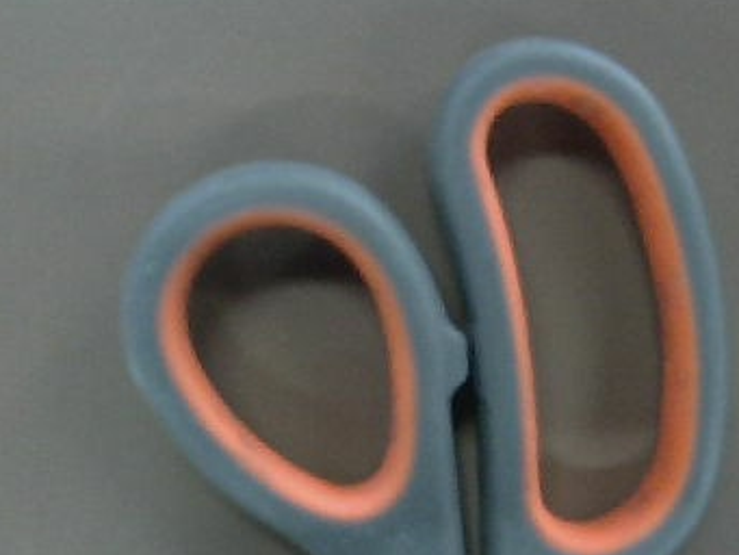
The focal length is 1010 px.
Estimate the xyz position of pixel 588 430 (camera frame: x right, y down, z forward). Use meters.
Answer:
(0.031, 0.022, 0.143)

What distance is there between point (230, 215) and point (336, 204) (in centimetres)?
1.4

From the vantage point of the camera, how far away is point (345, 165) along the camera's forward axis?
0.14 metres

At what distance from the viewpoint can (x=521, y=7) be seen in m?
0.14

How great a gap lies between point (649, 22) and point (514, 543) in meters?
0.07

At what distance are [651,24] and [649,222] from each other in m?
0.03

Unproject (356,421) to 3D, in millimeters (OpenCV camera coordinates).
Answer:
(-2, 21, 143)

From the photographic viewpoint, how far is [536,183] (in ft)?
0.46

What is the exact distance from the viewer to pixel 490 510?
13.5 cm

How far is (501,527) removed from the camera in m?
0.14

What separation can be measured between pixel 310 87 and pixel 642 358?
60 mm

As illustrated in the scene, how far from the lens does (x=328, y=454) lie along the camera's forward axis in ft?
0.47

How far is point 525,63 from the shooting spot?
0.453 feet

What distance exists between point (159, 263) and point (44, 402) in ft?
0.09

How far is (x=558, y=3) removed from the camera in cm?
14.0

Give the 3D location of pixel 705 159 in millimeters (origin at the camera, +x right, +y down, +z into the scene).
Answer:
(47, -16, 142)

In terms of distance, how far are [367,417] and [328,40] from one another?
5.2 centimetres

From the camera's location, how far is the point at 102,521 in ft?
0.47
